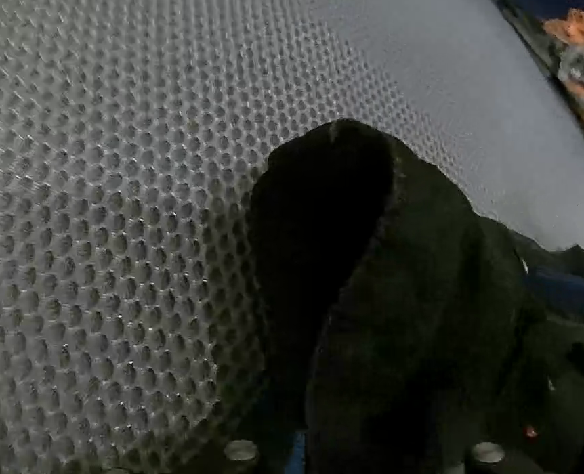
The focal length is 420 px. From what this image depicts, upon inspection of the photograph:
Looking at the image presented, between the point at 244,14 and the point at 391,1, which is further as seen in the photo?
the point at 391,1

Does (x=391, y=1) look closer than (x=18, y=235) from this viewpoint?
No

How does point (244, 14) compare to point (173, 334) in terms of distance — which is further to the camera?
point (244, 14)

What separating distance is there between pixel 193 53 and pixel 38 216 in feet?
0.27

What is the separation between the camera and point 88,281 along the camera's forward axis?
4.28 inches

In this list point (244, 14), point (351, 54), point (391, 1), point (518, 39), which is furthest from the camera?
point (518, 39)

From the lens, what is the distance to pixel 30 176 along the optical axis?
0.10m

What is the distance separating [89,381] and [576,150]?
56.7cm

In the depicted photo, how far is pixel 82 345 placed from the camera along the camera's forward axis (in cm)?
10.3

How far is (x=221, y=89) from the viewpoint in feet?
0.50

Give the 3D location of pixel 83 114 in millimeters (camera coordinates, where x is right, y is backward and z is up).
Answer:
(-68, -118, 39)

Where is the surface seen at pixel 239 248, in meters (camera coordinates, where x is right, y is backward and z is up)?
(-0.018, -0.140, -0.004)

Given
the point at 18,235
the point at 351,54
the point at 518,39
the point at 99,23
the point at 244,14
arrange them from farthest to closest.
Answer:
the point at 518,39
the point at 351,54
the point at 244,14
the point at 99,23
the point at 18,235

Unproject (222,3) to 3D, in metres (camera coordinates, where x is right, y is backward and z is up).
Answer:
(-0.034, -0.161, 0.101)

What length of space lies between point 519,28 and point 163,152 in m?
0.48

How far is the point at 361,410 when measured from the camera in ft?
0.30

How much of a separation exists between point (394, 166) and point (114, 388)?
0.318 feet

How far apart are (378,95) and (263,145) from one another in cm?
8.4

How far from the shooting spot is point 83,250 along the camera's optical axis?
11.0cm

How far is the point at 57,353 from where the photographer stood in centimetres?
9.9

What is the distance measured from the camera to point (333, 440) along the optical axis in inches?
3.57

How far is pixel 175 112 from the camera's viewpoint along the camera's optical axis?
138mm

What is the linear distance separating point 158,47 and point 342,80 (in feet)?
0.30
